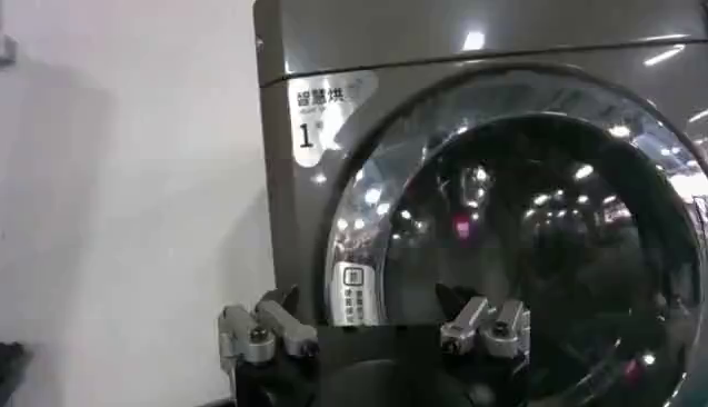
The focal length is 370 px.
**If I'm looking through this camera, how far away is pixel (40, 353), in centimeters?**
115.1

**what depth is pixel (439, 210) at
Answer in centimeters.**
53.0

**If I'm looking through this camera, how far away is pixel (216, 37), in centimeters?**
125.9

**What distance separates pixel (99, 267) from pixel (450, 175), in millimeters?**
1190

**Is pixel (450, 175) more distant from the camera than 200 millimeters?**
yep

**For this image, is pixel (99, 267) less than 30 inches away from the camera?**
nope

